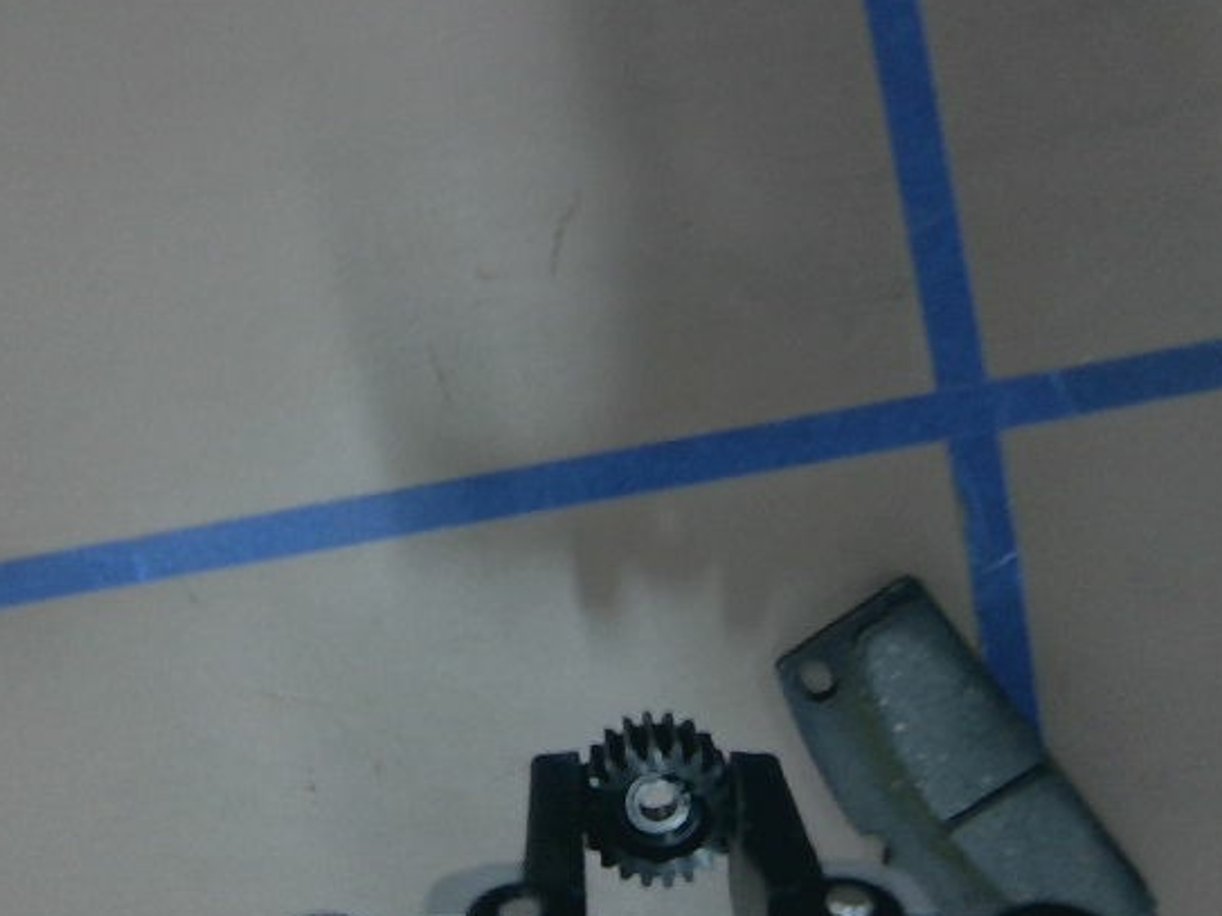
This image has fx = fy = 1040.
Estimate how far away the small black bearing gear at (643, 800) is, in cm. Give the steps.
Physical size ~ 2.0 cm
Edges: (588, 800), (730, 800)
Apparent size = 730 - 588 = 142 px
Distance from the camera = focal length * physical size / apparent size = 1040 * 2.0 / 142 = 14.6 cm
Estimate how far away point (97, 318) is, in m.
0.210
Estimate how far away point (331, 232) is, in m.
0.205
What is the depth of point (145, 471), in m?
0.214
